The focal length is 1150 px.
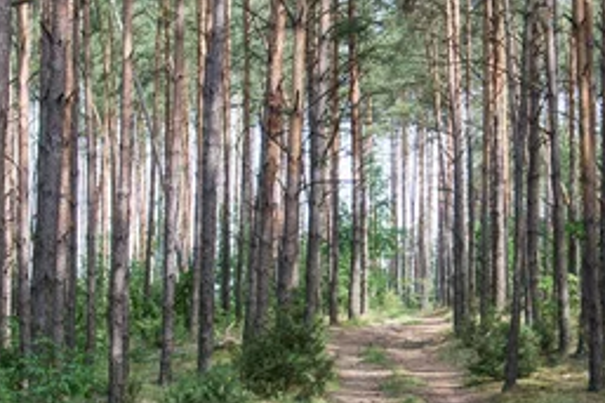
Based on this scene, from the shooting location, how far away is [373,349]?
3140 centimetres

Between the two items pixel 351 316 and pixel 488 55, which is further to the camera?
pixel 351 316

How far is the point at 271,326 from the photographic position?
20196 mm

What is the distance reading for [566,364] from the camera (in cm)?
2292

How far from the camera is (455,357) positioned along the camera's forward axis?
28.9m

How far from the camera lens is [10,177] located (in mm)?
27645

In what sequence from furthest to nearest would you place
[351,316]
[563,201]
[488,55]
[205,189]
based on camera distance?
[351,316] > [488,55] > [563,201] > [205,189]

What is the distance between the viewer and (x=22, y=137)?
24.8 metres

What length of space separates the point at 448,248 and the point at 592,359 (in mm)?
43177

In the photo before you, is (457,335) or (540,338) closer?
(540,338)

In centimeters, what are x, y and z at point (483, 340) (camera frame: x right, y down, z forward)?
(365, 280, 2292)

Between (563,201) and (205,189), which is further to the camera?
(563,201)

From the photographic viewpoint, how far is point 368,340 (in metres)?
35.8

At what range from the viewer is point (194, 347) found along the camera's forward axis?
101ft

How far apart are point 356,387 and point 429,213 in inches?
1672

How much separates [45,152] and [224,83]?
49.7 ft

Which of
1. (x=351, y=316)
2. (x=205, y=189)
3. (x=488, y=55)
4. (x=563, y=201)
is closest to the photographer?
(x=205, y=189)

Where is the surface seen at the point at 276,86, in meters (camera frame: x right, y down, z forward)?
(-0.45, -2.12, 21.74)

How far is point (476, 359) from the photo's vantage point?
2499 cm

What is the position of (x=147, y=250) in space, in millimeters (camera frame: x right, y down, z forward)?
(-5560, 1824, 42576)

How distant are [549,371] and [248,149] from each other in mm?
17138

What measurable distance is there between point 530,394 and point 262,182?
636 centimetres

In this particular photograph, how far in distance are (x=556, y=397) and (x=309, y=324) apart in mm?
4933
